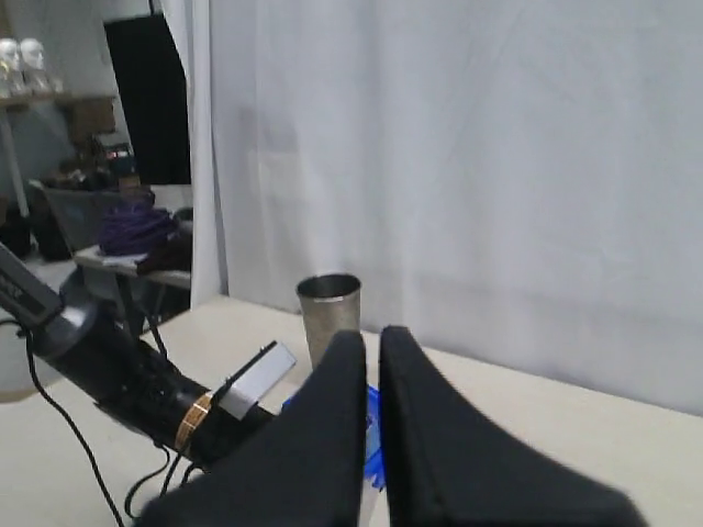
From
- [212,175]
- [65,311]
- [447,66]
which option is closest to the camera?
[65,311]

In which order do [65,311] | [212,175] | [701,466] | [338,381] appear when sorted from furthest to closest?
[212,175]
[701,466]
[65,311]
[338,381]

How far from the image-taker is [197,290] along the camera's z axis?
1098mm

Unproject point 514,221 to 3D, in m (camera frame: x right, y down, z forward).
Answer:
(0.218, -0.027, 0.719)

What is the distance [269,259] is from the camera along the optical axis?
1.016 metres

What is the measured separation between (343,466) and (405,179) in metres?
0.741

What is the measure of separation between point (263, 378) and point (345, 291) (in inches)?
12.74

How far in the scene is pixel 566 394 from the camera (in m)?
0.728

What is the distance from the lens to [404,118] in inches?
29.88

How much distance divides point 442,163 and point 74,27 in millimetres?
3363

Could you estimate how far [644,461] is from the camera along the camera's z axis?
23.70 inches

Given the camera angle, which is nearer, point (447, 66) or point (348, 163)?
point (447, 66)

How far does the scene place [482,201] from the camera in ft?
2.410

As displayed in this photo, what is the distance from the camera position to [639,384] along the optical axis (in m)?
0.698

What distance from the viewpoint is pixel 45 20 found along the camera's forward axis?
11.042 ft

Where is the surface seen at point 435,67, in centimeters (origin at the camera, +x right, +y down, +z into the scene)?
(11.1, -22.7, 71.0)

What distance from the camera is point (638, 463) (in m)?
0.601

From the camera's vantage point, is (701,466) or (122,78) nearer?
(701,466)

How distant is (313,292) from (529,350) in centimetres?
31.6

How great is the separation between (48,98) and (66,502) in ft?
10.260

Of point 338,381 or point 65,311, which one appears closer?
point 338,381

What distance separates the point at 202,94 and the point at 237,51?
0.103 m

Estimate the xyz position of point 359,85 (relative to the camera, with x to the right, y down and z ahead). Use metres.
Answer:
(0.014, -0.226, 0.782)
